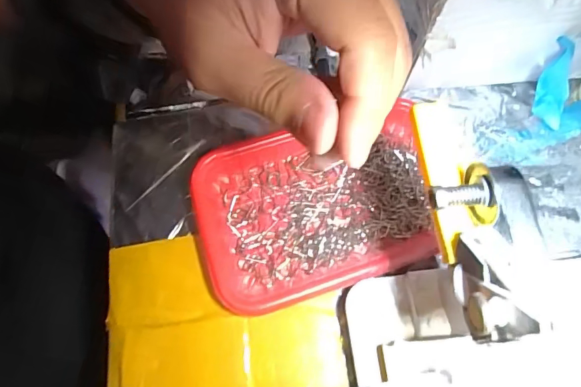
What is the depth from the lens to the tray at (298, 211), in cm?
27.8
